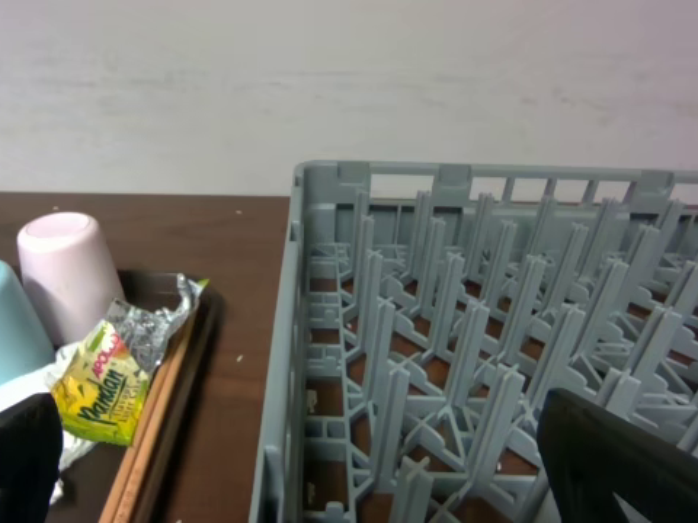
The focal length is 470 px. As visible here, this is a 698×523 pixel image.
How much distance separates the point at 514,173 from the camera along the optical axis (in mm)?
443

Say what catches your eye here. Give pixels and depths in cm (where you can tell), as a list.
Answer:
- pale cup [69,276]: 31.4 cm
- rack [450,334]
- wrapper [108,391]: 28.4 cm

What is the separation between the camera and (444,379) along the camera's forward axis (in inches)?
13.04

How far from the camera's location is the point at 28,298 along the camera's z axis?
297 mm

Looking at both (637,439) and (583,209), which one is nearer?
(637,439)

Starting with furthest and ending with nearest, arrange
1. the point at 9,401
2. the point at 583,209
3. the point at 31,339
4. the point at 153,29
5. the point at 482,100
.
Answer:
the point at 482,100 → the point at 153,29 → the point at 583,209 → the point at 31,339 → the point at 9,401

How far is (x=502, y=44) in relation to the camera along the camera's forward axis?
0.540 m

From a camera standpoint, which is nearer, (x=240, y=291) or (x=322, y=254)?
(x=240, y=291)

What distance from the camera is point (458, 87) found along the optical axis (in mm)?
559

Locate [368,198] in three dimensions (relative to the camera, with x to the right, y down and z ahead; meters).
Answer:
(0.017, -0.059, 0.444)

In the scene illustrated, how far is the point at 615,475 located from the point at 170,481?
9.73 inches

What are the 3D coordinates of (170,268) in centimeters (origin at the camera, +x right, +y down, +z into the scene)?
(-17.4, 0.6, 44.5)

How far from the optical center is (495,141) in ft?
1.950

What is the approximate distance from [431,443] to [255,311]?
18.8 cm

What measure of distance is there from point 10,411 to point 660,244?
0.490 m

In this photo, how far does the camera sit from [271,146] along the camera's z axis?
57.4 centimetres

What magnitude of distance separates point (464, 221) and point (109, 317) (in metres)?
0.308

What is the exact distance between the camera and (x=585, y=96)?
0.576 m
